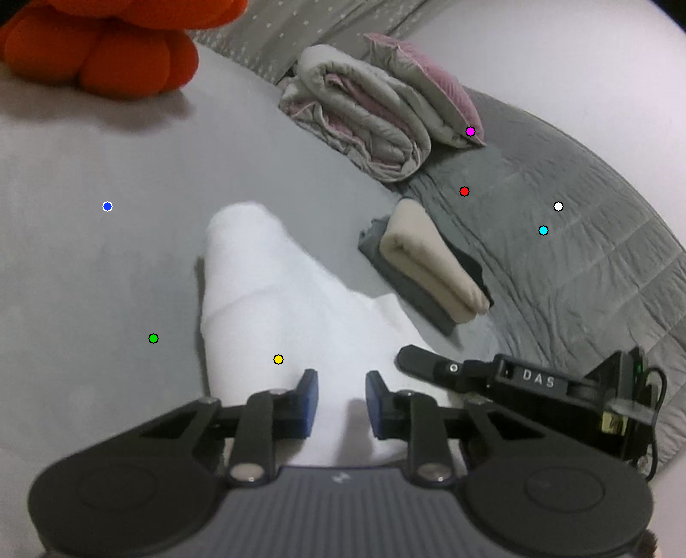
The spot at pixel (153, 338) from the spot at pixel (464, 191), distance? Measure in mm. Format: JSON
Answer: {"answer_mm": 1025}
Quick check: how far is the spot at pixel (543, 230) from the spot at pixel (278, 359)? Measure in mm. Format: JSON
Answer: {"answer_mm": 886}
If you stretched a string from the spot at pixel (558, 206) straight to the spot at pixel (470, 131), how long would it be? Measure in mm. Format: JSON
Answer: {"answer_mm": 408}
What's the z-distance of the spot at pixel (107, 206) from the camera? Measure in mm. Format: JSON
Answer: {"answer_mm": 174}
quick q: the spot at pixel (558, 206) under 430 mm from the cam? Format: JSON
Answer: {"answer": false}
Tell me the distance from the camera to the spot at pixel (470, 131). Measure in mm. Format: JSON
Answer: {"answer_mm": 947}
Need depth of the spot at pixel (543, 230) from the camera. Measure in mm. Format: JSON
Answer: {"answer_mm": 764}
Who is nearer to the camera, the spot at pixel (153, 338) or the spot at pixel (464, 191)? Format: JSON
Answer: {"answer": "spot at pixel (153, 338)"}
